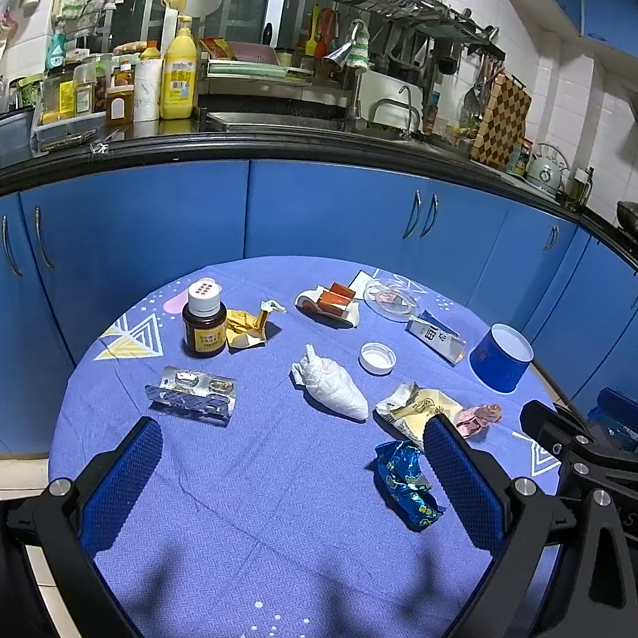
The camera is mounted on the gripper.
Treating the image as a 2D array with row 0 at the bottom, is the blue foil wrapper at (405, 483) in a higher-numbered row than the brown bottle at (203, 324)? no
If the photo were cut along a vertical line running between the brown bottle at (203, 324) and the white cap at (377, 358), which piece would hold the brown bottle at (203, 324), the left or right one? left
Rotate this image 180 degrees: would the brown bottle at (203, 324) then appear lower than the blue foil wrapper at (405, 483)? yes
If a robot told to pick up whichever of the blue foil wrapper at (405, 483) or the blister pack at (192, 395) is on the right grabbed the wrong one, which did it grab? the blister pack
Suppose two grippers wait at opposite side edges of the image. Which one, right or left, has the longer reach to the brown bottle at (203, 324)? right
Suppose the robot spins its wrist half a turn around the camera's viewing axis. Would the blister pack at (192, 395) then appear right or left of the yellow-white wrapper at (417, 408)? right
